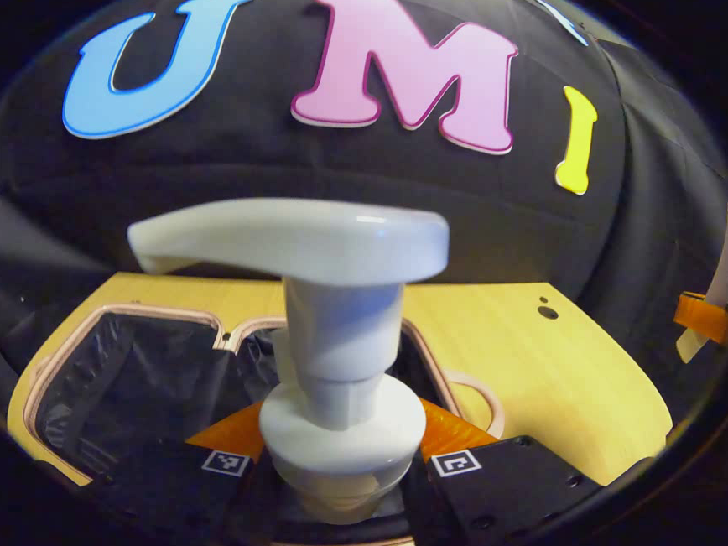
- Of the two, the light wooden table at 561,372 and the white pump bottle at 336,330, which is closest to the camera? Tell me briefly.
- The white pump bottle sits closer.
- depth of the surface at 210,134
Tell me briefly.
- 28.0 centimetres or so.
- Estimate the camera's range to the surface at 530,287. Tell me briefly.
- It's roughly 63.5 centimetres from the lens.
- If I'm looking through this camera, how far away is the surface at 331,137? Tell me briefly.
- Roughly 32.6 centimetres.
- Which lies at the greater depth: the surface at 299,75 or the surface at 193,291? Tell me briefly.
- That would be the surface at 193,291.
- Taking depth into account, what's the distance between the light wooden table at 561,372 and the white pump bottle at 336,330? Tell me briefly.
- Straight line: 49.8 centimetres.
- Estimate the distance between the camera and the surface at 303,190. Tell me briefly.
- It's about 37.6 centimetres away.
